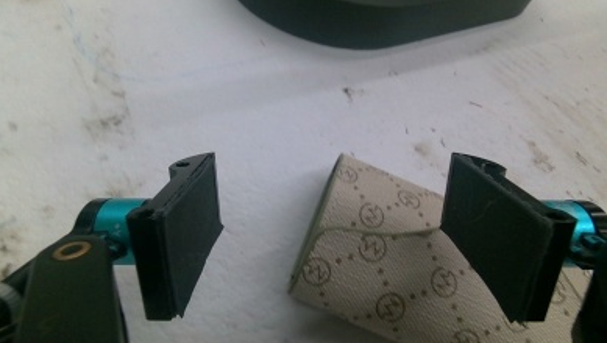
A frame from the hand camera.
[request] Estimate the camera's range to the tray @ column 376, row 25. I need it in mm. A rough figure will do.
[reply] About 204 mm.
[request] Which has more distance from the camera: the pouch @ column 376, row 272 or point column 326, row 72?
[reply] Point column 326, row 72.
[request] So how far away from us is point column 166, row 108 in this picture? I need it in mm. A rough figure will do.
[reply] About 157 mm.
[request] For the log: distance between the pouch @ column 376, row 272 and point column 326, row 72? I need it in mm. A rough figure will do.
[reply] About 125 mm.
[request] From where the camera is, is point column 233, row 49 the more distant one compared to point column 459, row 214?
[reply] Yes.
